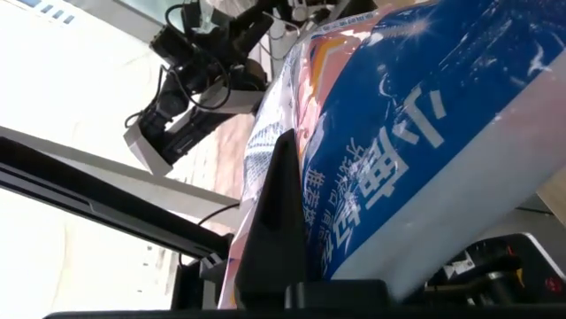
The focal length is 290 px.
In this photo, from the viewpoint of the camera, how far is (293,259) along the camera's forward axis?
7.3cm

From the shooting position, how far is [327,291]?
0.06m

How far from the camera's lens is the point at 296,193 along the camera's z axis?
85 millimetres

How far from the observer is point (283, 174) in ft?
0.30

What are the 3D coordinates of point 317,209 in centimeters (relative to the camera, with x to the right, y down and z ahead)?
(1.0, 1.5, 8.0)

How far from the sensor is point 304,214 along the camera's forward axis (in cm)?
8.3

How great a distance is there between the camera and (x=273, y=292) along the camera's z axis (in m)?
0.07

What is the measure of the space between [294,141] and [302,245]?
0.04 metres

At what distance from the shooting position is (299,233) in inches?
3.06

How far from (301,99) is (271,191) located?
0.03 meters

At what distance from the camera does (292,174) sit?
90mm

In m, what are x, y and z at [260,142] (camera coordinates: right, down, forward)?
(-0.010, -0.006, 0.129)

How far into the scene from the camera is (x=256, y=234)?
79 millimetres

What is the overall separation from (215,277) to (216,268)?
23 millimetres

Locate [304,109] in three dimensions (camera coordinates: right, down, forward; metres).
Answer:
(0.007, -0.015, 0.093)
